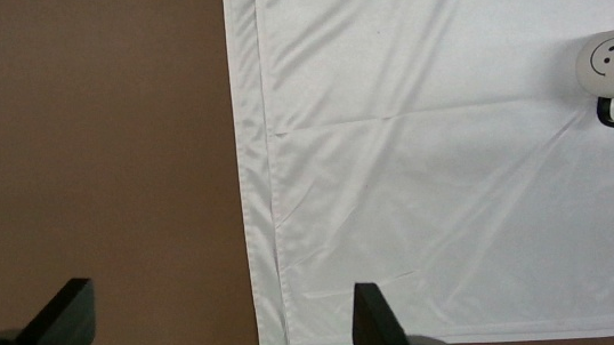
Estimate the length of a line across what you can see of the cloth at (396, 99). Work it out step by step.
Actual size ≈ 47.5 cm
Edge pixels: (232, 109), (582, 89)
Size in the image = sqrt((582 - 232)^2 + (109 - 89)^2) = 351 px
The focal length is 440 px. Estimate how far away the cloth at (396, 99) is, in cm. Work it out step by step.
Distance = focal length * actual size / size in the image = 440 * 47.5 / 351 = 59.5 cm
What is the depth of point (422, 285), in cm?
64.8
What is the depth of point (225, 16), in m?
0.59
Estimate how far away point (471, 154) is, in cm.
61.2
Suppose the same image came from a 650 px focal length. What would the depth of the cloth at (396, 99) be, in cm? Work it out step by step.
Distance = focal length * actual size / size in the image = 650 * 47.5 / 351 = 88.0 cm
